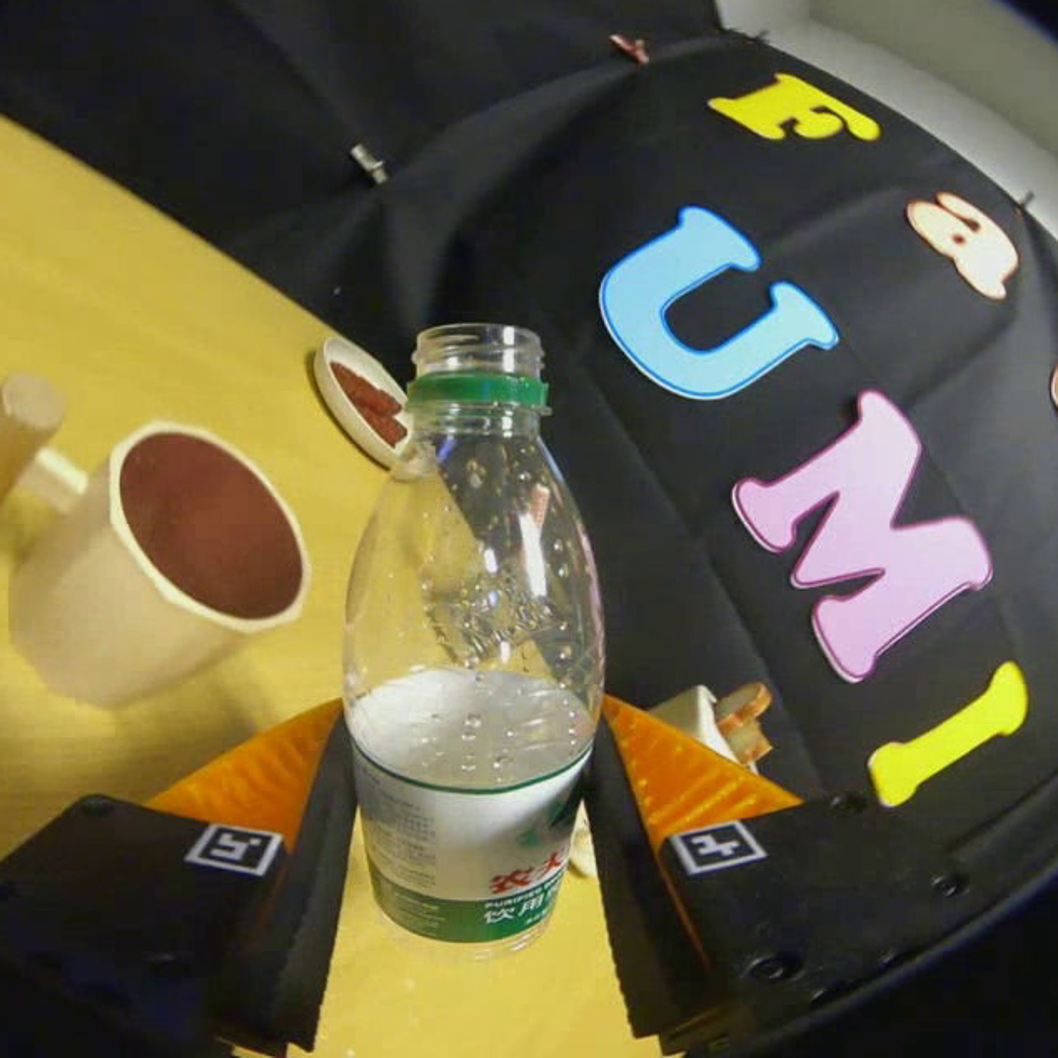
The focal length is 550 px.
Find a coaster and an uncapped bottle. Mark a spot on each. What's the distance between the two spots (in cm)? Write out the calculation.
Coaster: pixel (362, 399), depth ≈ 62.0 cm
Uncapped bottle: pixel (474, 639), depth ≈ 9.9 cm
Gap in the image plane ≈ 19.2 cm
Depth gap = 62.0 - 9.9 = 52.1 cm
Straight-line distance = √(gap in the image plane² + depth gap²) = √(19.2² + 52.1²) = 55.5 cm
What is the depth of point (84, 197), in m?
0.445
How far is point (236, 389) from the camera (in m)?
0.439
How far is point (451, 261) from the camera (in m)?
0.959
